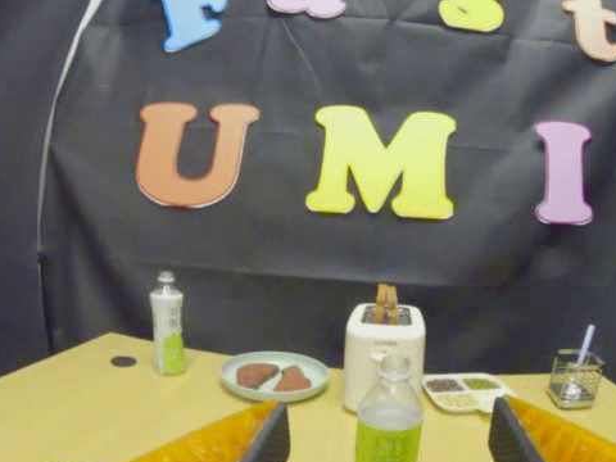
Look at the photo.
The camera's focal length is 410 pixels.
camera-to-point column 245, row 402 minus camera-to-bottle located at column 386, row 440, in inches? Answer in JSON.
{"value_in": 11.5}
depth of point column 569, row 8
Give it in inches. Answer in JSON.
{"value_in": 31.6}
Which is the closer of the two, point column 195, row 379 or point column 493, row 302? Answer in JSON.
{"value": "point column 195, row 379"}
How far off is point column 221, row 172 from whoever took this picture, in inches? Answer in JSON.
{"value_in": 36.0}
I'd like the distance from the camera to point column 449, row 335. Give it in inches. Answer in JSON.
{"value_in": 33.2}
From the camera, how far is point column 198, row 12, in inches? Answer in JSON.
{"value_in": 36.7}
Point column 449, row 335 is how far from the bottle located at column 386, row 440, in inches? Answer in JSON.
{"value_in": 23.6}
